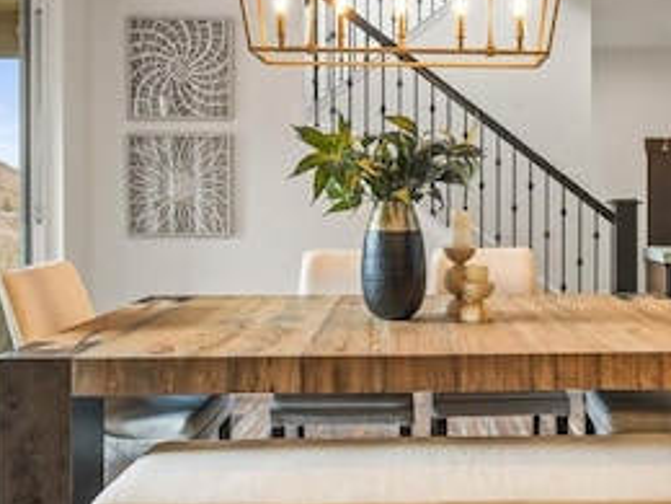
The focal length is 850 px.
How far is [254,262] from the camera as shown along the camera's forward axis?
4.94 metres

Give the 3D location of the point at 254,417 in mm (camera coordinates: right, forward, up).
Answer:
(-382, 4386, -816)

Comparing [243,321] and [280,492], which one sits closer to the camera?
[280,492]

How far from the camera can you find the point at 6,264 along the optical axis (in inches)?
170

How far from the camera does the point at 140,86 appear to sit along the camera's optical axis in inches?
193

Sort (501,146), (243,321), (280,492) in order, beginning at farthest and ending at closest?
(501,146) > (243,321) > (280,492)

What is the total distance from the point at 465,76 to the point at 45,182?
10.4 ft

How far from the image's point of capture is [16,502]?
2.22 meters

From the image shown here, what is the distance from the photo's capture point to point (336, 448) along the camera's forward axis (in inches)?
85.4

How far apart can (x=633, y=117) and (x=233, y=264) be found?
16.8ft

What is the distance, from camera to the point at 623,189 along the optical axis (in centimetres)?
838

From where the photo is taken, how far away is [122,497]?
6.38 feet

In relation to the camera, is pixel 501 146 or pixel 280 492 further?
pixel 501 146

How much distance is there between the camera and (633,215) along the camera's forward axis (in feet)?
17.4

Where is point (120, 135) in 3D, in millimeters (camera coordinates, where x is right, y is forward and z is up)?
(-1184, 4928, 664)

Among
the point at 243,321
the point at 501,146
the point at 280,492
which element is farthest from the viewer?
the point at 501,146

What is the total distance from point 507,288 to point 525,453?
1389mm

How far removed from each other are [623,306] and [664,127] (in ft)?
20.0

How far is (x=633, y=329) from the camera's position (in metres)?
2.34

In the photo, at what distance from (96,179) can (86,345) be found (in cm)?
281

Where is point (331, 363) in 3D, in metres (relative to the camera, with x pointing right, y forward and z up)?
(0.00, 2.04, -0.26)

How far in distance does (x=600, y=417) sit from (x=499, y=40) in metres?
4.37
